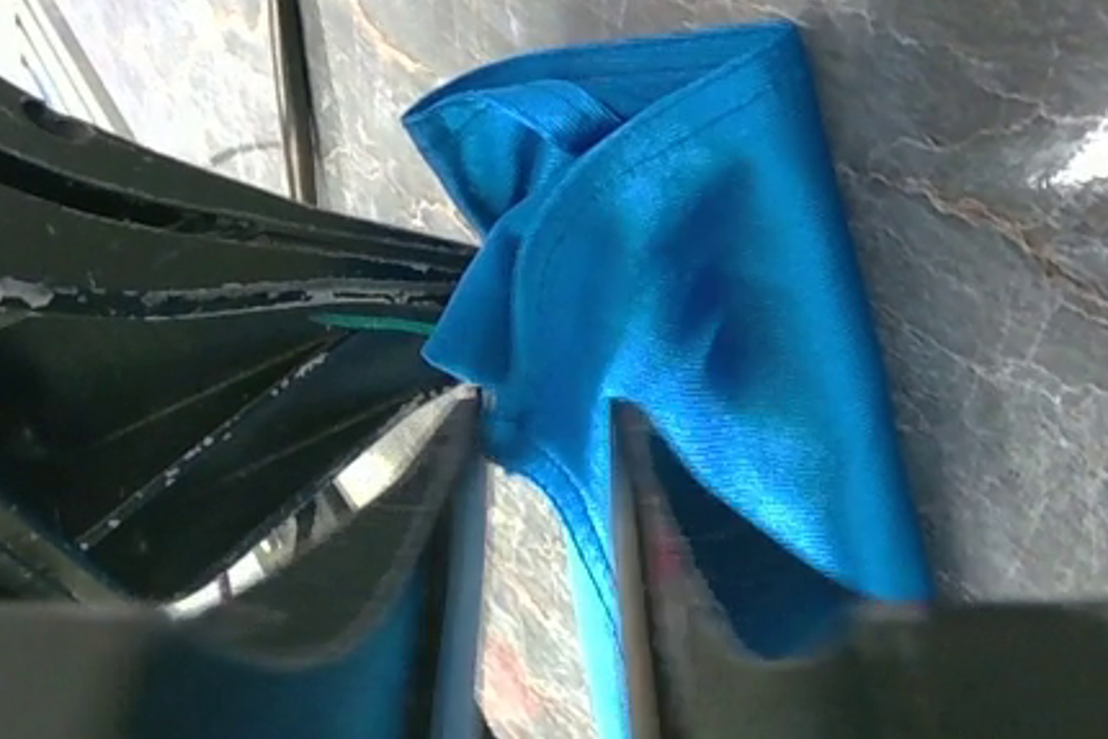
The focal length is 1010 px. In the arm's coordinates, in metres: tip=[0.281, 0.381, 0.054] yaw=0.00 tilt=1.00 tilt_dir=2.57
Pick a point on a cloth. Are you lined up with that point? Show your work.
Cloth: at (666, 269)
Spot straight below the gripper: (549, 423)
Offset right in the picture ≈ 0.005 m
Offset up in the picture ≈ 0.022 m
Picture right, in the arm's axes = (cos(yaw), sin(yaw)) = (cos(0.00), sin(0.00)) = (1.000, 0.000)
Picture up, in the arm's axes = (-sin(yaw), cos(yaw)) = (0.000, 1.000)
Move = offset right * picture right + offset up * picture up = 0.005 * (1.000, 0.000) + 0.022 * (0.000, 1.000) = (0.005, 0.022) m
Goal = tip + move = (0.281, 0.381) + (0.005, 0.022) = (0.286, 0.403) m
Length of the move = sqrt(0.005^2 + 0.022^2) = 0.023 m
Lined up (within 0.02 m)? 0.023 >= 0.02, so no
